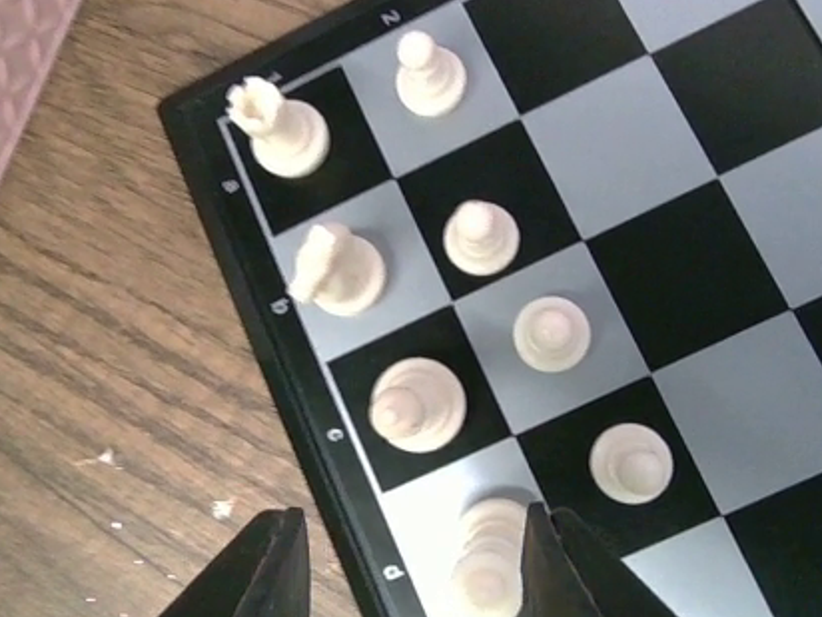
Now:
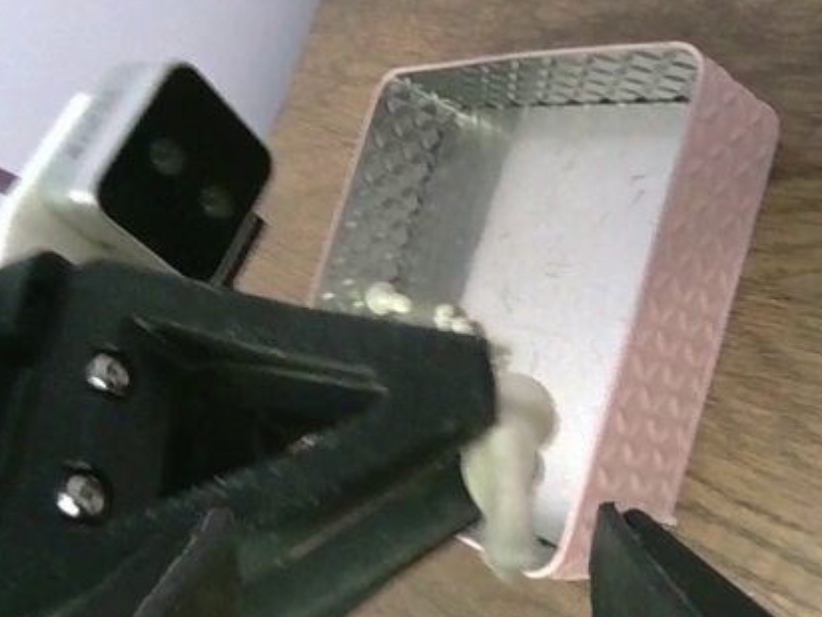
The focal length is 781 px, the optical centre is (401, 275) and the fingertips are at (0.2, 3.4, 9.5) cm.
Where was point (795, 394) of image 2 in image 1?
[117, 136]
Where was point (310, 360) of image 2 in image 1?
out of view
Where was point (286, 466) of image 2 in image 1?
out of view
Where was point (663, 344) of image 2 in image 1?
out of view
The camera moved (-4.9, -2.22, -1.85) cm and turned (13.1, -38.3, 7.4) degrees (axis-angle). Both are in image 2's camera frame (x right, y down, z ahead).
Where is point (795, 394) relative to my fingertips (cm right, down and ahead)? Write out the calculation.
Same point in image 1: (117, 136)
Lens distortion: small
With the camera's turn undone = (117, 136) rotated by (-13.1, 38.3, -7.4) degrees = (657, 325)
Shift in x = 657 - 795 = -138 px
Pixels from centre = 657 - 401 = 256 px
Depth = (focal length · move right - pixels from centre · move ahead) / shift = (781 · (-4.9) - 256 · (-1.85)) / (-138) = (-3826.9 - (-473.6)) / (-138) = -3353.3 / (-138) = 24.3 cm
Right of the camera = (x - centre x) · depth / focal length = (795 - 401) · 24.3 / 781 = 12.3 cm
Down from the camera = (y - centre y) · depth / focal length = (394 - 275) · 24.3 / 781 = 3.7 cm
Offset = (right, down, depth) - fingertips = (12.3, 3.7, 24.3) - (0.2, 3.4, 9.5) = (12.1, 0.3, 14.8) cm
Between the fingers? no
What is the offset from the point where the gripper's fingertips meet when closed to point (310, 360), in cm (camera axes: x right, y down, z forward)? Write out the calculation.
Same point in image 1: out of view, so can't triangulate
Estimated depth ≈ 12.5 cm
Right of the camera = (x - centre x) · depth / focal length = (310 - 401) · 12.5 / 781 = -1.5 cm
Down from the camera = (y - centre y) · depth / focal length = (360 - 275) · 12.5 / 781 = 1.4 cm
Offset = (right, down, depth) - fingertips = (-1.5, 1.4, 12.5) - (0.2, 3.4, 9.5) = (-1.7, -2.0, 3.0) cm
Between the fingers? no
